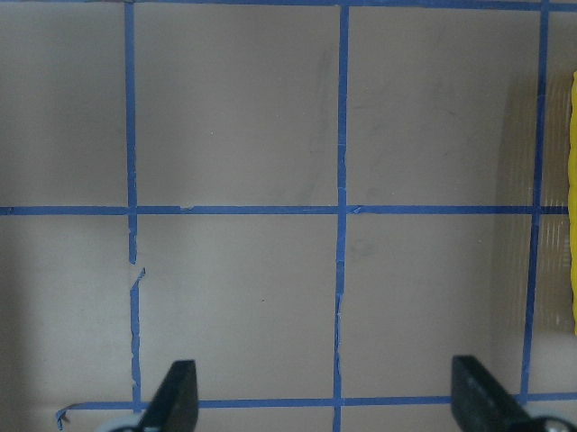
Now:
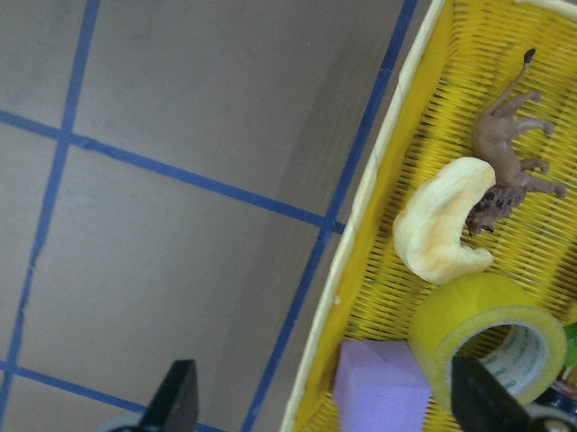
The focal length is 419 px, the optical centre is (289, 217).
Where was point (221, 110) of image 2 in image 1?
[444, 156]
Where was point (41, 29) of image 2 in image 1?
[312, 143]
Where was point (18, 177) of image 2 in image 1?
[315, 250]
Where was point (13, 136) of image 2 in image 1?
[306, 222]
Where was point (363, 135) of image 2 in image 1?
[543, 141]
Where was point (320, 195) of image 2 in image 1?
[526, 191]
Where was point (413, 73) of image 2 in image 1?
out of view
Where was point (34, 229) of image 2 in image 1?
[334, 284]
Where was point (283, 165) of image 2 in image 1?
[495, 179]
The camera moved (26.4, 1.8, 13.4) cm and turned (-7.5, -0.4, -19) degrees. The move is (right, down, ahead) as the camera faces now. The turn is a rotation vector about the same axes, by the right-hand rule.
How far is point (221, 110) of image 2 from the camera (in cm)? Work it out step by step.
In image 1: (444, 156)
Lens distortion: small
Corrected for the turn = (444, 156) rotated by (7.5, 0.4, 19) degrees = (471, 156)
Parallax in x = 471 − 221 = 250 px
Pixels from centre = 471 − 289 = 182 px
Depth = (focal length × move right − pixels from centre × move ahead) / parallax = (419 × 26.4 − 182 × 13.4) / 250 = (11061.6 − 2438.8) / 250 = 8622.8 / 250 = 34.5 cm
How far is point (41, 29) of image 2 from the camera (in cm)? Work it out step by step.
In image 1: (312, 143)
Lens distortion: small
Corrected for the turn = (312, 143) rotated by (7.5, 0.4, 19) degrees = (348, 98)
Parallax in x = 348 − 41 = 307 px
Pixels from centre = 348 − 289 = 59 px
Depth = (focal length × move right − pixels from centre × move ahead) / parallax = (419 × 26.4 − 59 × 13.4) / 307 = (11061.6 − 790.6) / 307 = 10271 / 307 = 33.5 cm
